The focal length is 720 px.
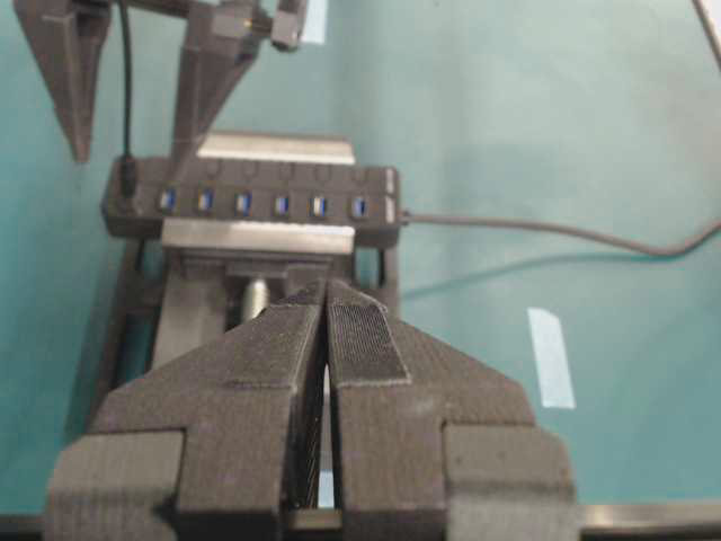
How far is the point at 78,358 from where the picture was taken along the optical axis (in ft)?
1.254

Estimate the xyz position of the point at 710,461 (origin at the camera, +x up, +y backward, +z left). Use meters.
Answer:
(-0.103, -0.376, -0.192)

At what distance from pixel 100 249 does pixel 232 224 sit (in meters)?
0.101

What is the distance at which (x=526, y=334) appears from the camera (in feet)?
1.349

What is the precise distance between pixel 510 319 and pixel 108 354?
0.736 feet

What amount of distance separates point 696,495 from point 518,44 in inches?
13.72

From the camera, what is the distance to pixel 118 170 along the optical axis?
0.382 meters

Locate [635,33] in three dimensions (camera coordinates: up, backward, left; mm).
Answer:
(187, -574, -232)

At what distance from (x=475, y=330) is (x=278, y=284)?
0.387ft

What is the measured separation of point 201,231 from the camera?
0.367m

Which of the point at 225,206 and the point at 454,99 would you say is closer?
the point at 225,206

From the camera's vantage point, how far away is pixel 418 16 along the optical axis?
1.850ft

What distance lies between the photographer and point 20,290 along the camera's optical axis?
40.3 centimetres

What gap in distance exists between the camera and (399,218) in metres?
0.386

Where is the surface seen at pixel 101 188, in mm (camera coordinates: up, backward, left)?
(48, -446, 153)

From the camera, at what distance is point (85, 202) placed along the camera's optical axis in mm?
440

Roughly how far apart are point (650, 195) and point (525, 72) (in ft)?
0.438

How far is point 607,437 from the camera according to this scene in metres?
0.379

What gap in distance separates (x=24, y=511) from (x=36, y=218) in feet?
0.577
